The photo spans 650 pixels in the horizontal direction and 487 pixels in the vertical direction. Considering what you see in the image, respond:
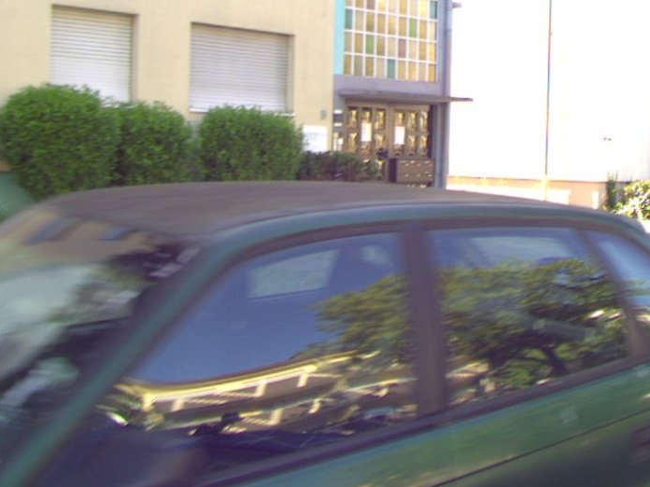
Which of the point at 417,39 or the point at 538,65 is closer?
the point at 417,39

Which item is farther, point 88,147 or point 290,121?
point 290,121

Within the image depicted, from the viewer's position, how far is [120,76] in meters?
13.3

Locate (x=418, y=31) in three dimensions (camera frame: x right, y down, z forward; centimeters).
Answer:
(170, -369, 1644)

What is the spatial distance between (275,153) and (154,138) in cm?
180

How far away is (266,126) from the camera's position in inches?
517

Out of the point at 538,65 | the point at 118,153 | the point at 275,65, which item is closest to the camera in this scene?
the point at 118,153

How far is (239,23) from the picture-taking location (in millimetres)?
14157

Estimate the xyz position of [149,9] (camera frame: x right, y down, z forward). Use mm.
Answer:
(-2502, -3246, 13297)

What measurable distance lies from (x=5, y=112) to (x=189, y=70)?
303cm

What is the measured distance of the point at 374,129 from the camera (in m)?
16.2

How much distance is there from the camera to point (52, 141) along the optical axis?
11.5m

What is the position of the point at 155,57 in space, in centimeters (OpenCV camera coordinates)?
(-243, -259, 1338)

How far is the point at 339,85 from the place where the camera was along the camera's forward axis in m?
15.4

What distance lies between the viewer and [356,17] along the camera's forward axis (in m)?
15.6

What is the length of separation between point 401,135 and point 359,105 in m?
1.08

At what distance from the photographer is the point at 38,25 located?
12335 millimetres

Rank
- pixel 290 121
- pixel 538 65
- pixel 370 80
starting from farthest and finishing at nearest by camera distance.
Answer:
1. pixel 538 65
2. pixel 370 80
3. pixel 290 121

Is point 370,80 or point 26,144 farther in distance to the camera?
point 370,80

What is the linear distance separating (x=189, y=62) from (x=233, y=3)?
3.81ft

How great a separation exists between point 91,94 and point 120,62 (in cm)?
135

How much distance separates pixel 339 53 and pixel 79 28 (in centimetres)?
442

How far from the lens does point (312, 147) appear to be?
1520 cm
